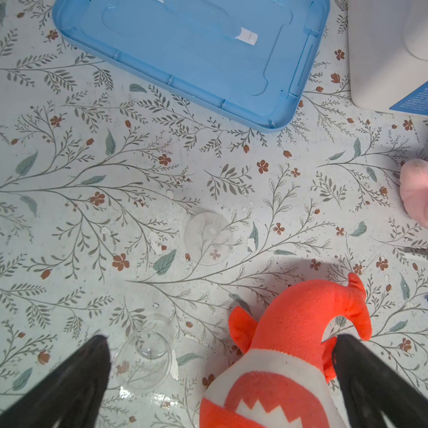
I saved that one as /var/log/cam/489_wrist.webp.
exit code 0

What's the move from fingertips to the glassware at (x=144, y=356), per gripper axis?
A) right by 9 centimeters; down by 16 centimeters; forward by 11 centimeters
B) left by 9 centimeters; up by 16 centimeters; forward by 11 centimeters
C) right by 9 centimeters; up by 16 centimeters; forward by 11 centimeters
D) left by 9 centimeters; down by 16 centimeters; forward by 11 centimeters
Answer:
D
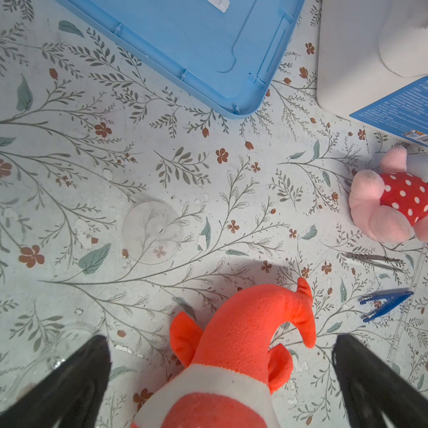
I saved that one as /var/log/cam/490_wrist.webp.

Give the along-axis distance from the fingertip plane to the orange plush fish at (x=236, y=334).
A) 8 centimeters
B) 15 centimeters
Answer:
A
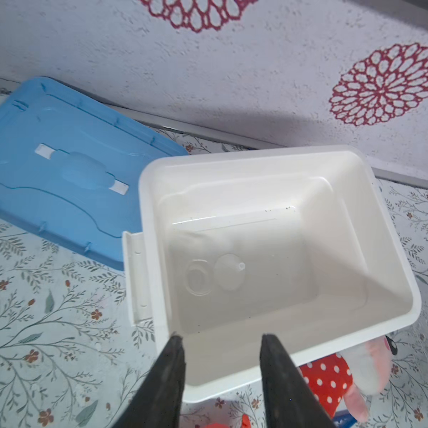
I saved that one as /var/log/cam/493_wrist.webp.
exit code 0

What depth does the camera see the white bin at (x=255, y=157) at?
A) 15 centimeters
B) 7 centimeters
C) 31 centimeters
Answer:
C
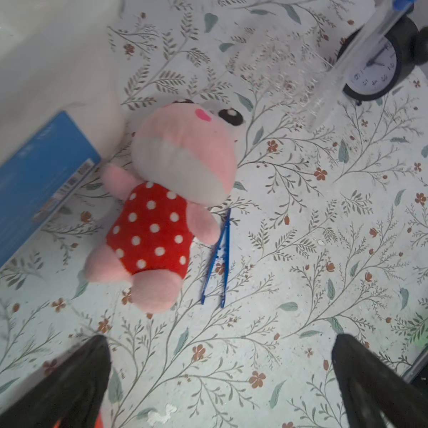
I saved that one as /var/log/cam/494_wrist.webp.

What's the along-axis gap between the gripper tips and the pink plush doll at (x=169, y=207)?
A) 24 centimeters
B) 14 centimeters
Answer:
B
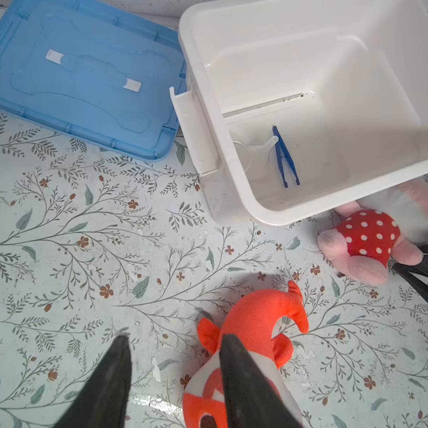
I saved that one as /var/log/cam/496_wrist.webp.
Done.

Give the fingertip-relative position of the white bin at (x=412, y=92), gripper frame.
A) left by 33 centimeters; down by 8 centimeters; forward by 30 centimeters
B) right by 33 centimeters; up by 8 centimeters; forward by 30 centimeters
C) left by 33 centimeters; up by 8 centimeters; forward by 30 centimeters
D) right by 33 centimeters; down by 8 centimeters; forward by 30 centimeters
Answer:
B
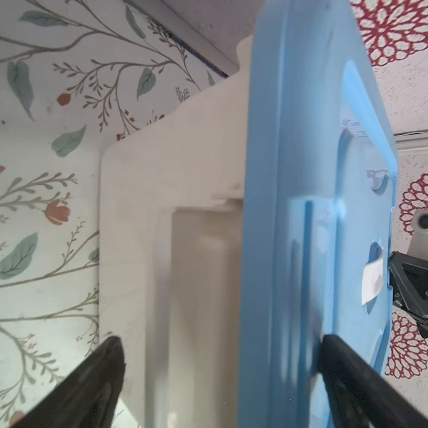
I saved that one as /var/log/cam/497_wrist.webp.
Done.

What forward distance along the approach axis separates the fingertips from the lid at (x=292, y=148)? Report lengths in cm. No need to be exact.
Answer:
1 centimeter
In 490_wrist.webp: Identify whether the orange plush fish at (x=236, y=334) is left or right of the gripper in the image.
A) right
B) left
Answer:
A
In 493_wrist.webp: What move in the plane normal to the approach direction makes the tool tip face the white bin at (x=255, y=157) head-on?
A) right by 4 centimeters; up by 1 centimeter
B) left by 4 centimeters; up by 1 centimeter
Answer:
A
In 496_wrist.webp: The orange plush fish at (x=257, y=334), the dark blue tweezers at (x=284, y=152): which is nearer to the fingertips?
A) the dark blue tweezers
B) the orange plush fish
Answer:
B
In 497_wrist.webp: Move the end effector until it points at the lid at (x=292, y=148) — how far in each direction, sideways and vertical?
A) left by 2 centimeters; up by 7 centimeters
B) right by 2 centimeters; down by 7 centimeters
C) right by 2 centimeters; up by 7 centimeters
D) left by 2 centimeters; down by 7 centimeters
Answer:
C
